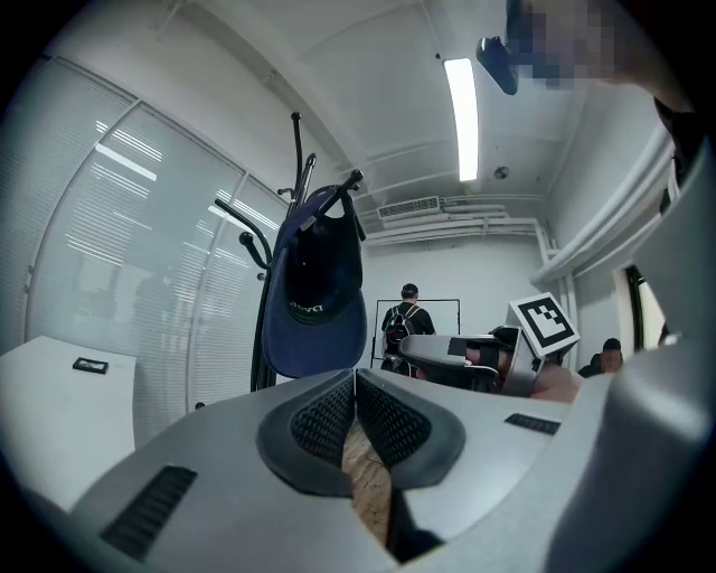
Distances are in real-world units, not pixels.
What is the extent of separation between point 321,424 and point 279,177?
170.7 centimetres

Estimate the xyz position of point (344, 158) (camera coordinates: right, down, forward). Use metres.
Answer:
(-0.168, -1.649, 1.861)

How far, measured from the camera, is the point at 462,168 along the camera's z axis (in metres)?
1.146

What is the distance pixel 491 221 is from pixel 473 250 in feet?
1.563

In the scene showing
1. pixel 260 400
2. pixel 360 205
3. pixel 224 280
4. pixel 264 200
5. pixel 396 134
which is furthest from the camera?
pixel 360 205

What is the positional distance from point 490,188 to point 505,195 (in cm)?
21.2

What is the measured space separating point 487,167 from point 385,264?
1.875m

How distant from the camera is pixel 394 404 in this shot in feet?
0.230

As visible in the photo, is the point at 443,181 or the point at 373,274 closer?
the point at 443,181

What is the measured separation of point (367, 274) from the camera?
2.649m

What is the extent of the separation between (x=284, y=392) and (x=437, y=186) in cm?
257.7

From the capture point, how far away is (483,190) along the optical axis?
172.6cm

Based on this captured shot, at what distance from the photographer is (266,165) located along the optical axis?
44.56 inches

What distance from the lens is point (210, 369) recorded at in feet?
2.718

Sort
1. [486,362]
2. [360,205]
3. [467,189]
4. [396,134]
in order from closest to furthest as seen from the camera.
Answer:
1. [486,362]
2. [396,134]
3. [467,189]
4. [360,205]

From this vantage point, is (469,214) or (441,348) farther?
(469,214)

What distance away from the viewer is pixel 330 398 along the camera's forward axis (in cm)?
7.8

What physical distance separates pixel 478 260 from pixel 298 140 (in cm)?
246.4

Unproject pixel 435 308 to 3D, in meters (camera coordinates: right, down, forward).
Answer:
(0.971, 0.270, 1.968)

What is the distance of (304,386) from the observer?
0.256ft

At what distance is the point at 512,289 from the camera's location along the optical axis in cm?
170.1

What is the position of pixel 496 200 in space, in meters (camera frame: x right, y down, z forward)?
(1.812, -1.120, 1.695)
